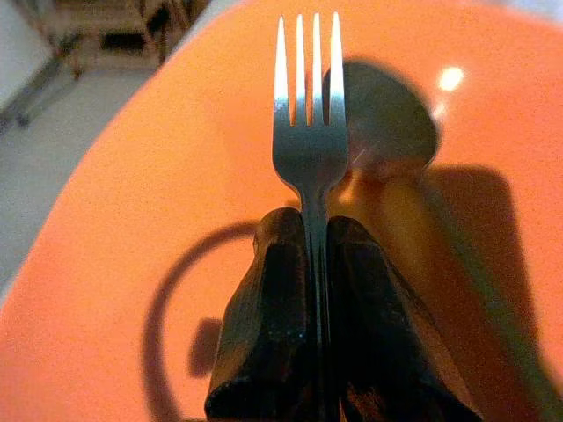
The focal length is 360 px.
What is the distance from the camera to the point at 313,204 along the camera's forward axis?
100 mm

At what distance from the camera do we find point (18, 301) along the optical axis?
12.2 cm

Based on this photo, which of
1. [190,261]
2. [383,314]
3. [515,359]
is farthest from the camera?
[190,261]

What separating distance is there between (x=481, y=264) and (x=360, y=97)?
2.57 inches

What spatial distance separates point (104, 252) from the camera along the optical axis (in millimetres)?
128

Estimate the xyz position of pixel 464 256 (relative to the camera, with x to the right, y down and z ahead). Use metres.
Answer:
(0.054, 0.014, 0.105)

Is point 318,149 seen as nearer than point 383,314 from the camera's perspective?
No

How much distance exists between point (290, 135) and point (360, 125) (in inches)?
1.02

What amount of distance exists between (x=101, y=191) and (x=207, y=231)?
49 mm

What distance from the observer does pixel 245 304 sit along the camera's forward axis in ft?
0.213

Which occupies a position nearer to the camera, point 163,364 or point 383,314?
point 383,314

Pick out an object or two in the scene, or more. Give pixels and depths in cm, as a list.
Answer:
- spoon (386,113): 12.2 cm
- silver metal fork (305,133): 11.1 cm

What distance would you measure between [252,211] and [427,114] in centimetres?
7.1

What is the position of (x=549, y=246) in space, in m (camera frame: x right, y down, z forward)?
(0.075, 0.011, 0.099)

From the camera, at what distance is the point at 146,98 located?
15.0cm

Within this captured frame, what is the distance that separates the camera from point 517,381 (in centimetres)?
8.5

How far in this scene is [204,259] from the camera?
124mm

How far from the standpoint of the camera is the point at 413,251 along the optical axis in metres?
0.110
